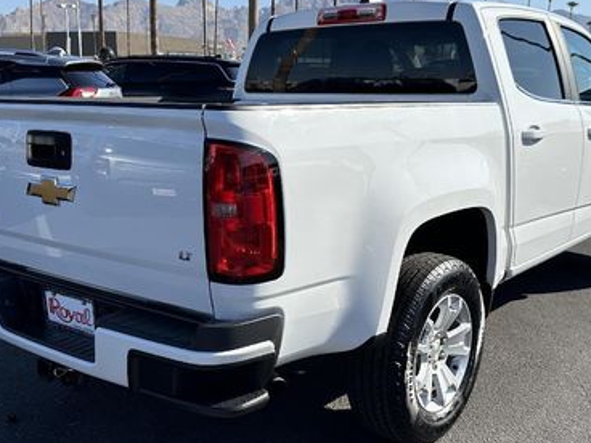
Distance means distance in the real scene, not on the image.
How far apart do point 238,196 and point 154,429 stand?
63.0 inches

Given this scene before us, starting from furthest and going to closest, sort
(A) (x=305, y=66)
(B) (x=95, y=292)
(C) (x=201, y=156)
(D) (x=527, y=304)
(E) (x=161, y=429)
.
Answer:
(D) (x=527, y=304) → (A) (x=305, y=66) → (E) (x=161, y=429) → (B) (x=95, y=292) → (C) (x=201, y=156)

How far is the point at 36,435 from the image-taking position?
3.41 meters

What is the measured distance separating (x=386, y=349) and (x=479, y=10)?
195cm

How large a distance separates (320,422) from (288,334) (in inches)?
45.1

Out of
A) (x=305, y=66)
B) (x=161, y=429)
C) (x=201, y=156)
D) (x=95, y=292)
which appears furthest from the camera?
(x=305, y=66)

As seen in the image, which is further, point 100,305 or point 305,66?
point 305,66

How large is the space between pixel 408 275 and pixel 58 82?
735cm

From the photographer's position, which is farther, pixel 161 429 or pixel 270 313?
pixel 161 429

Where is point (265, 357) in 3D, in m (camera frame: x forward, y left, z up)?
(2.48, 0.10, -0.45)

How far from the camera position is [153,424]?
3.53 meters

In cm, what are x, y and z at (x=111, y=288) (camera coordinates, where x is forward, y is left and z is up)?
(278, 68, -25)

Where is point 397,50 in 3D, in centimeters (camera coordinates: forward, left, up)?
(411, -56, 94)

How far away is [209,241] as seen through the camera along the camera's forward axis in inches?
95.4

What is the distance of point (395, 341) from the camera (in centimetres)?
296

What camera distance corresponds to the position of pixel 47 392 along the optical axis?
12.6 feet

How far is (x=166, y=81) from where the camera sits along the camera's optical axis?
12.8m

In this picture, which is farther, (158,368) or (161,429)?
(161,429)

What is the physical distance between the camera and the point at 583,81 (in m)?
4.76

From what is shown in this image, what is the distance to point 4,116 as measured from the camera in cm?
303

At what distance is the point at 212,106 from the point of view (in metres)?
2.39

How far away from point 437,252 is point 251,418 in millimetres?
1204

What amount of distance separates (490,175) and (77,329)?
1.94 m
